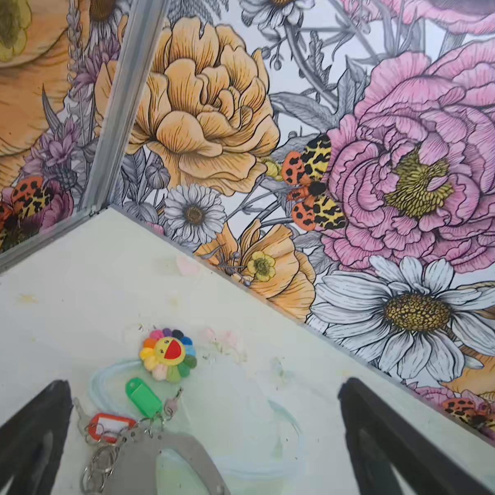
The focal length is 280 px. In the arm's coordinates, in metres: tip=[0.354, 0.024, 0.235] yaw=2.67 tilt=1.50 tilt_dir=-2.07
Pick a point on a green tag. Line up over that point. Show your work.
Green tag: pixel (141, 394)
Going straight down, the gripper lands: below the picture
Error right in the picture ≈ 0.027 m
Error up in the picture ≈ 0.128 m
Picture right, in the arm's axes = (cos(yaw), sin(yaw)) = (cos(2.67), sin(2.67)) = (-0.891, 0.454)
Picture up, in the arm's axes = (-sin(yaw), cos(yaw)) = (-0.454, -0.891)
Move = error right · picture right + error up · picture up = 0.027 · (-0.891, 0.454) + 0.128 · (-0.454, -0.891) = (-0.082, -0.102) m
New position = tip + move = (0.354, 0.024) + (-0.082, -0.102) = (0.272, -0.078) m
Length of the move = √((-0.082)² + (-0.102)²) = 0.131 m
Lined up already (within 0.02 m)? 0.131 ≥ 0.02, so no
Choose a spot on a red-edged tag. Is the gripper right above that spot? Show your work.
Red-edged tag: pixel (105, 425)
Going straight down, the gripper lands: below the picture
Error right in the picture ≈ -0.002 m
Error up in the picture ≈ 0.092 m
Picture right, in the arm's axes = (cos(yaw), sin(yaw)) = (cos(2.67), sin(2.67)) = (-0.891, 0.454)
Picture up, in the arm's axes = (-sin(yaw), cos(yaw)) = (-0.454, -0.891)
Move = error right · picture right + error up · picture up = -0.002 · (-0.891, 0.454) + 0.092 · (-0.454, -0.891) = (-0.040, -0.083) m
New position = tip + move = (0.354, 0.024) + (-0.040, -0.083) = (0.314, -0.059) m
Length of the move = √((-0.040)² + (-0.083)²) = 0.092 m
Lined up (within 0.02 m)? 0.092 ≥ 0.02, so no
